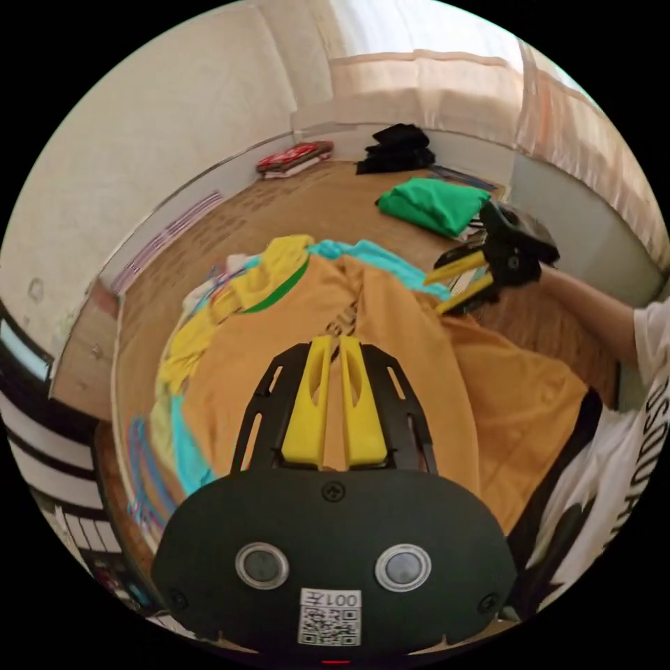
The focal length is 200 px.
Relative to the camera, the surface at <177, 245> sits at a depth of 112.9 cm.
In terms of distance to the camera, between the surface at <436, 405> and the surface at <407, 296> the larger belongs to the surface at <407, 296>.
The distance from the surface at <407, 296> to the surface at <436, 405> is 19.7 cm.
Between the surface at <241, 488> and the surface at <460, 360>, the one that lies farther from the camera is the surface at <460, 360>.
